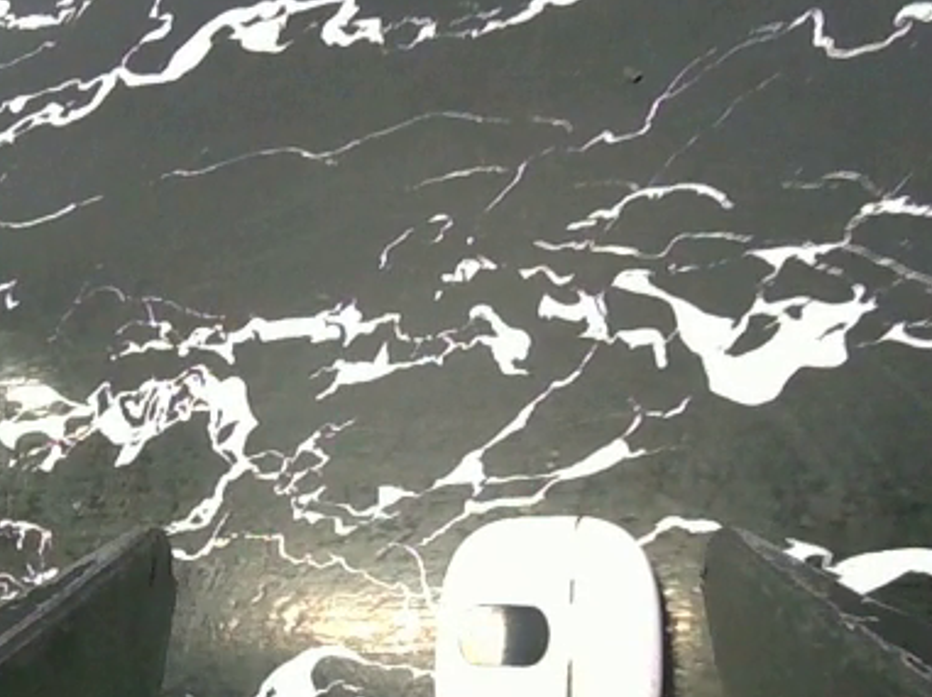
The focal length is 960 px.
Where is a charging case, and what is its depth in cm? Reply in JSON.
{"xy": [549, 607], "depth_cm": 18.9}
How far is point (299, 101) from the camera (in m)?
0.299
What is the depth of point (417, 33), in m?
0.294
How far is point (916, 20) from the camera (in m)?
0.240
